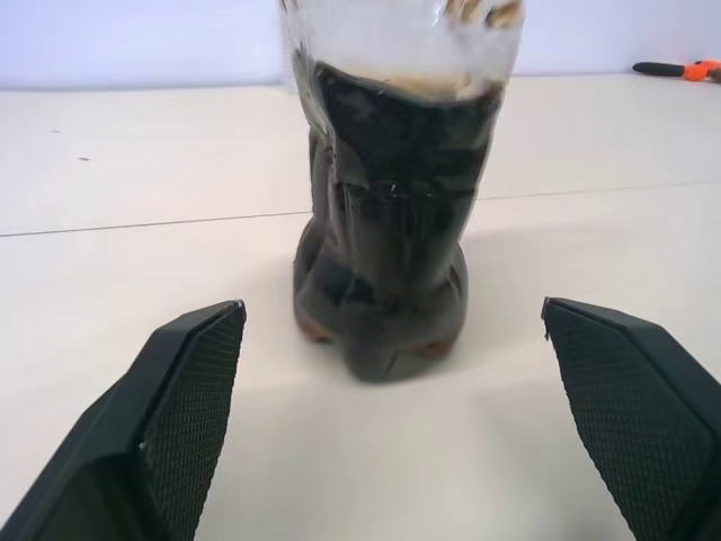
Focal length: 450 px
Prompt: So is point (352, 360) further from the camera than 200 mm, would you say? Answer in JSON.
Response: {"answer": false}

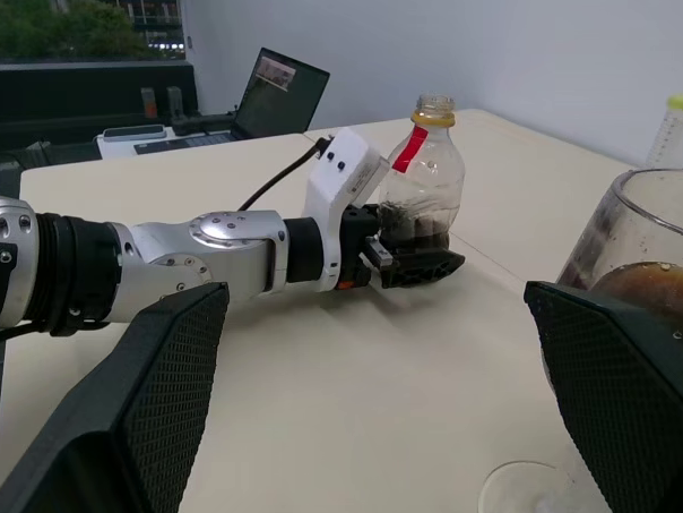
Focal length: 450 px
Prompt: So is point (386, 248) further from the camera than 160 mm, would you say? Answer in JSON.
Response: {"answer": true}

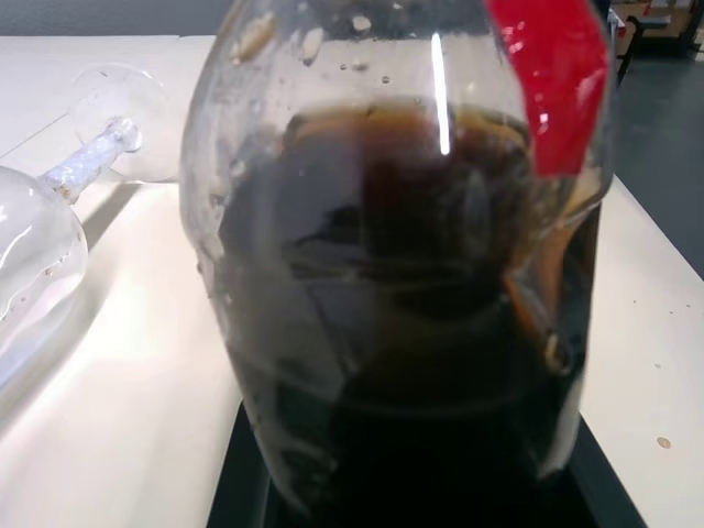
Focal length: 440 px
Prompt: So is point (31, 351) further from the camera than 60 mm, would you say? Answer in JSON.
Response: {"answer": true}

